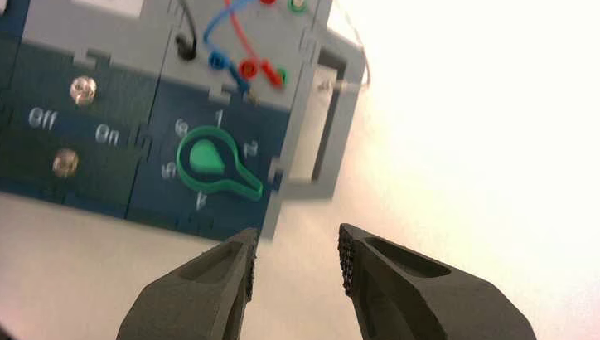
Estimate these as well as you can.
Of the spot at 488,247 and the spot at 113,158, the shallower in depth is the spot at 113,158.
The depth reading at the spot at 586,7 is 15.6 in.
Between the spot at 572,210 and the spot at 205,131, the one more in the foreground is the spot at 205,131.
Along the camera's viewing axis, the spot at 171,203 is 10.0 in out.
